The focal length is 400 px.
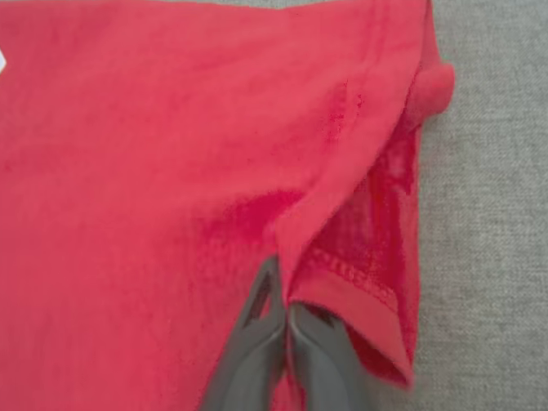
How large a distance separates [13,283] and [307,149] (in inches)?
3.82

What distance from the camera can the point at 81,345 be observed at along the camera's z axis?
114 millimetres

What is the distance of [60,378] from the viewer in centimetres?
11.4

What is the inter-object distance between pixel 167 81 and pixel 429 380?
0.408 feet

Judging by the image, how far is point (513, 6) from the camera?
0.142 meters

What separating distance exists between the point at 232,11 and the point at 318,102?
0.198 feet

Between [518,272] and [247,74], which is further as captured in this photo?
[247,74]

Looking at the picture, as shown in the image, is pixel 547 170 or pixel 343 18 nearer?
pixel 547 170

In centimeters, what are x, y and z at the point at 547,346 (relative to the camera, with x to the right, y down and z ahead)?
(7.6, 3.8, 10.0)

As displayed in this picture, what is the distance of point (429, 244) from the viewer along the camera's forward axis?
0.384 feet

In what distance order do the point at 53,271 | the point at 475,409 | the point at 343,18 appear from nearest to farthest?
1. the point at 475,409
2. the point at 53,271
3. the point at 343,18

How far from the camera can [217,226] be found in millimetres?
115

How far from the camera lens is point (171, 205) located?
0.117m

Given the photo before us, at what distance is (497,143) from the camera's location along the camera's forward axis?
0.123 metres

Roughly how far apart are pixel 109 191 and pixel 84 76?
0.165 ft

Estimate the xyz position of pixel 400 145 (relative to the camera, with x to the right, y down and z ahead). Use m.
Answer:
(0.038, -0.018, 0.119)

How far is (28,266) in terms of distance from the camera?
0.399ft

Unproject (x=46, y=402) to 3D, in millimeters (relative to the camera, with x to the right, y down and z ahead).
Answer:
(-68, 58, 114)

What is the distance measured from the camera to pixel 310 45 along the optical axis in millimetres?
135

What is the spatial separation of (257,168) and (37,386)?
3.62 inches

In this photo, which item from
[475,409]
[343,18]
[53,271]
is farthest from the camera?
[343,18]

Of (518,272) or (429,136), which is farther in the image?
(429,136)

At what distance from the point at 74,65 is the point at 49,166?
1.64 inches
